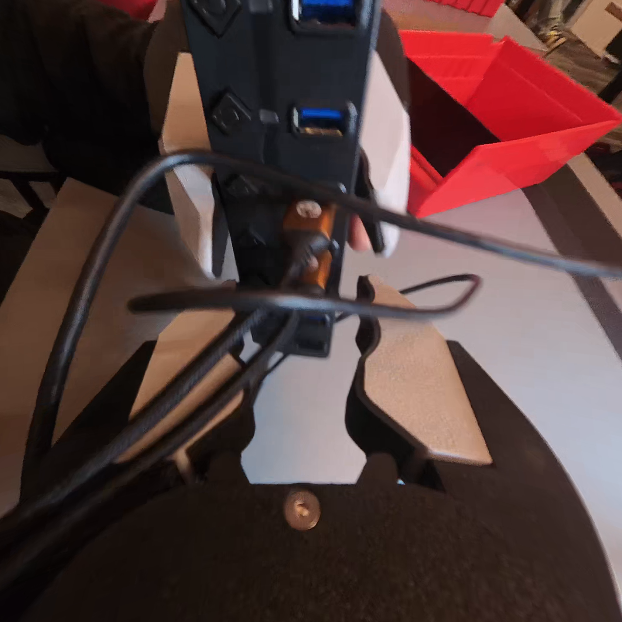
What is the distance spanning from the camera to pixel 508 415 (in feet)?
0.235

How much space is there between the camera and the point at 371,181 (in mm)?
101

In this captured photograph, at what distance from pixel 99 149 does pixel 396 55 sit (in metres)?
0.280

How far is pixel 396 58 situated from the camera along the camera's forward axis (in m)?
0.115

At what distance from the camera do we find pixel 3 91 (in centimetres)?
22.8

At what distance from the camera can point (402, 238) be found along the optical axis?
1.094 feet

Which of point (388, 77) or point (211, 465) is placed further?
point (388, 77)

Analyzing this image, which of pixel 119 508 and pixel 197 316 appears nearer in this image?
pixel 119 508

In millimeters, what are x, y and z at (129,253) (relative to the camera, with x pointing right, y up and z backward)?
(-156, 49, -248)

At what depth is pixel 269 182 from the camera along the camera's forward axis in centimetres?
9.0

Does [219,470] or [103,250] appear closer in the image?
[219,470]

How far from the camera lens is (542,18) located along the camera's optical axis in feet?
8.676

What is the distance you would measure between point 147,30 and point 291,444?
0.316 meters

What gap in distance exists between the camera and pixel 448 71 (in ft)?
1.402

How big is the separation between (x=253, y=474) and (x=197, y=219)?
0.555 feet

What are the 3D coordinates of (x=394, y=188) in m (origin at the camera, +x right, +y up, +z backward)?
(0.029, 0.043, -0.104)

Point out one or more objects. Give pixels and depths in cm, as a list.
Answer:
- red bin (505, 119): 46.2 cm

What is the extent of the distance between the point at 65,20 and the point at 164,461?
32.1 centimetres
